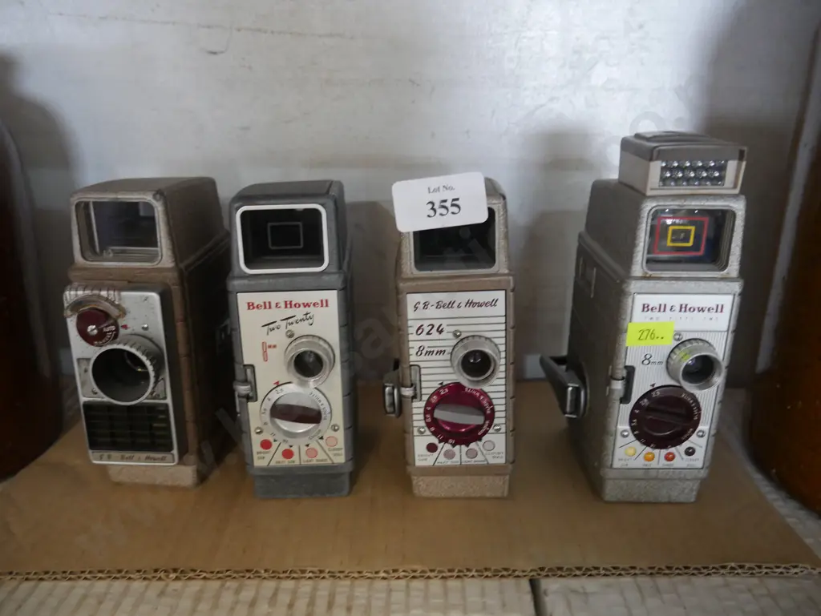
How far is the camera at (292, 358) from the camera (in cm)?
33.4
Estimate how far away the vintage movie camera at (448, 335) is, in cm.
33.4
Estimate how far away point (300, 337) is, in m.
0.306
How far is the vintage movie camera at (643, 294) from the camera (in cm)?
32.6
